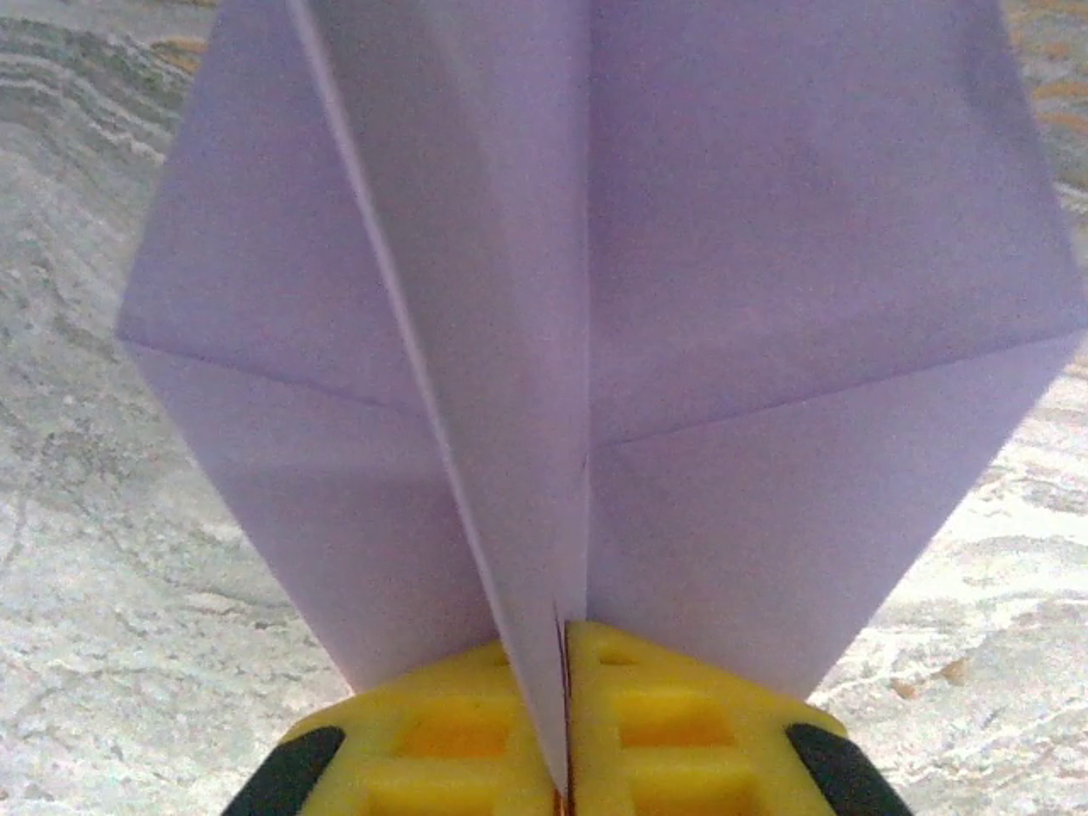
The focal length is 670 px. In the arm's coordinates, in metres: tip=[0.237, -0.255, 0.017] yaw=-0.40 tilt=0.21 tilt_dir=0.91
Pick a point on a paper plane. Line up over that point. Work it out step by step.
Paper plane: at (680, 306)
Spot straight below the gripper: (560, 645)
Error right in the picture ~ 0.015 m
Error up in the picture ~ 0.049 m
Picture right, in the arm's axes = (cos(yaw), sin(yaw)) = (cos(-0.40), sin(-0.40)) = (0.921, -0.389)
Picture up, in the arm's axes = (-sin(yaw), cos(yaw)) = (0.389, 0.921)
Move = error right * picture right + error up * picture up = 0.015 * (0.921, -0.389) + 0.049 * (0.389, 0.921) = (0.033, 0.039) m
Goal = tip + move = (0.237, -0.255) + (0.033, 0.039) = (0.270, -0.216) m
Distance to move = sqrt(0.033**2 + 0.039**2) = 0.051 m
Already lined up (within 0.02 m)? 0.051 >= 0.02, so no
